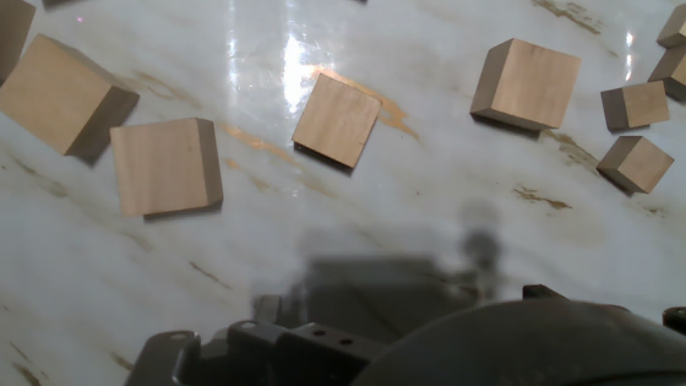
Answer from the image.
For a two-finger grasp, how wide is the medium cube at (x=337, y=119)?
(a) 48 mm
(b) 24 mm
a
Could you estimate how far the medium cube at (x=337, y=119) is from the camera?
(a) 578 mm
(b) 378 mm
b
